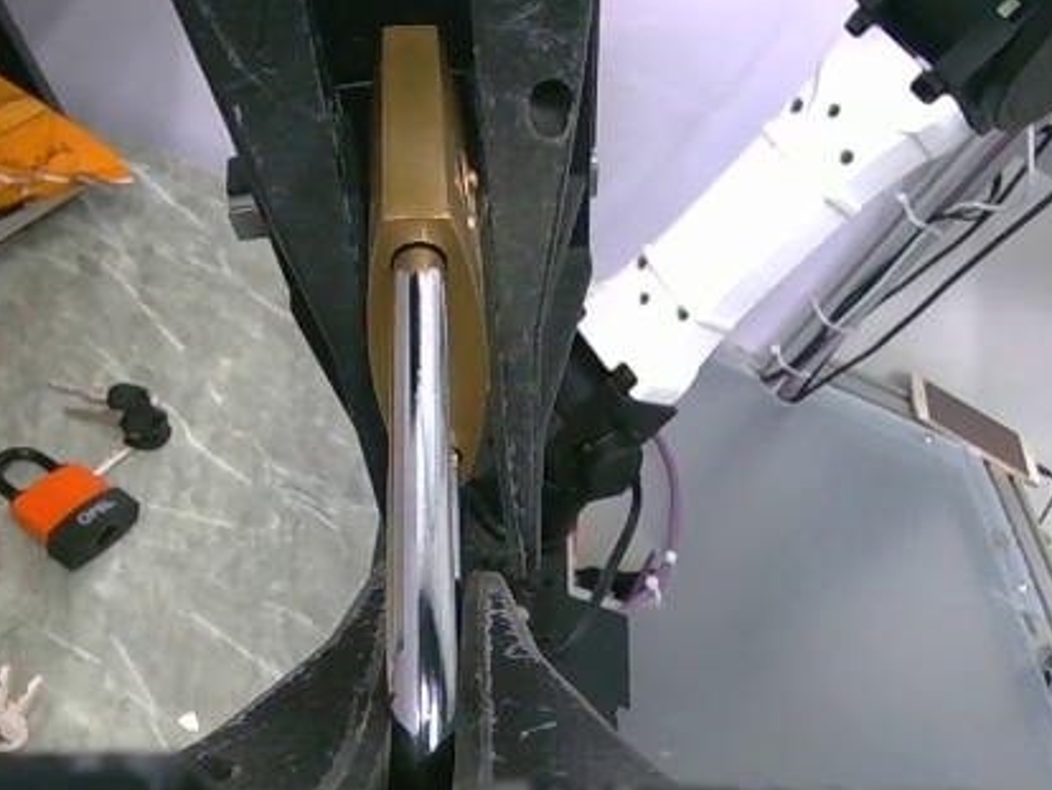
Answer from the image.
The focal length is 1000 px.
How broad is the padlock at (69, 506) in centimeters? 4.3
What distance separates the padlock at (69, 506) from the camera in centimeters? 47.5
